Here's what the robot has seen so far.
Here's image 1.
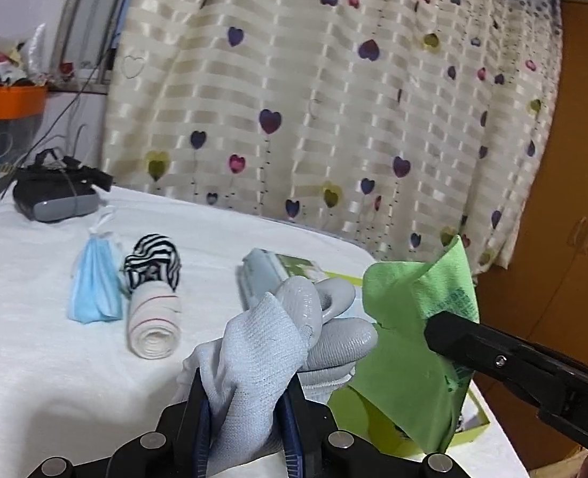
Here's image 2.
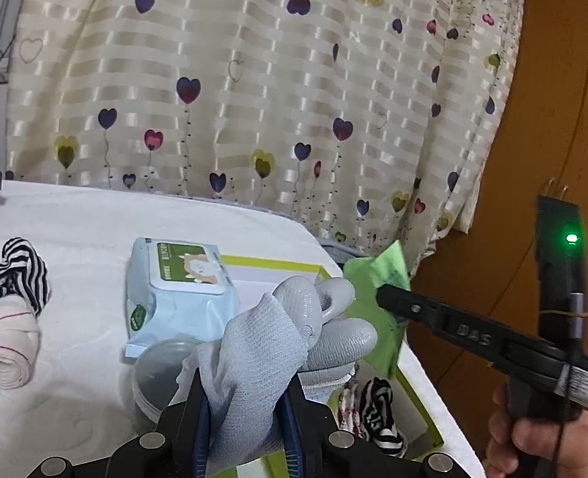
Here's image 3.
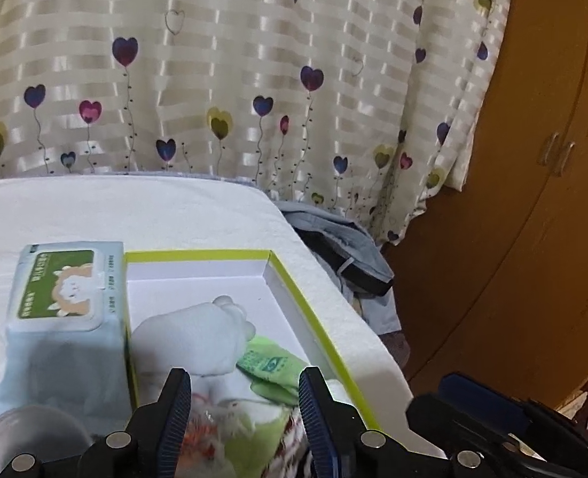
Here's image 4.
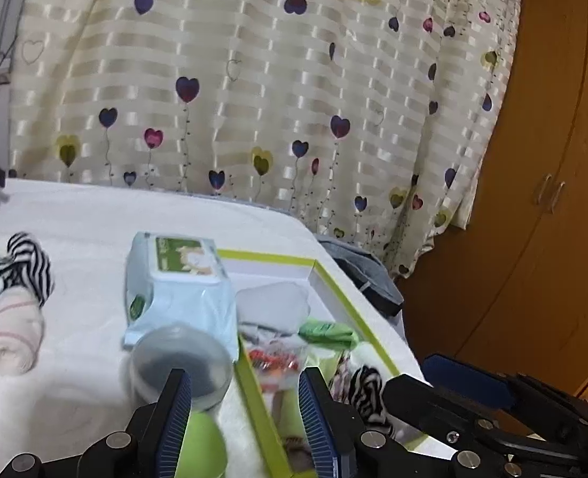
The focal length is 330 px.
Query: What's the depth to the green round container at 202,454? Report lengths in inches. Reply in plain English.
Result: Looks like 5.6 inches.
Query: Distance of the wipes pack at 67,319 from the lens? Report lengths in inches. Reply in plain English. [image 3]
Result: Close to 6.0 inches.
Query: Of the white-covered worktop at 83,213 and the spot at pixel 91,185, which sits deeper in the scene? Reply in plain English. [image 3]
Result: The spot at pixel 91,185.
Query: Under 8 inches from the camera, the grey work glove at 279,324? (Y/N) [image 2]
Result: Y.
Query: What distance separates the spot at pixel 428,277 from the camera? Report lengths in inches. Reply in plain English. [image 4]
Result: About 44.0 inches.
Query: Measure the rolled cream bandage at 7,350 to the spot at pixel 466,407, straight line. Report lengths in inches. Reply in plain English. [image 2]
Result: Straight line: 45.9 inches.
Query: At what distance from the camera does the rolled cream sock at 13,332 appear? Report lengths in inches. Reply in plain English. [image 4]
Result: The rolled cream sock at 13,332 sits about 6.7 inches away.
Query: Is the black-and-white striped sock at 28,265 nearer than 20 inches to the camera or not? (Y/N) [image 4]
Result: Y.
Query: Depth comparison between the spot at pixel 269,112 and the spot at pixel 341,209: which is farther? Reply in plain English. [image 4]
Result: Looks like the spot at pixel 341,209.
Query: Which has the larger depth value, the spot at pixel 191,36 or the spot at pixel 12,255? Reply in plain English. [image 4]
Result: The spot at pixel 191,36 is farther.
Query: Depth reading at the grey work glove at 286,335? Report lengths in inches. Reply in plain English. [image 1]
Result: Close to 4.0 inches.
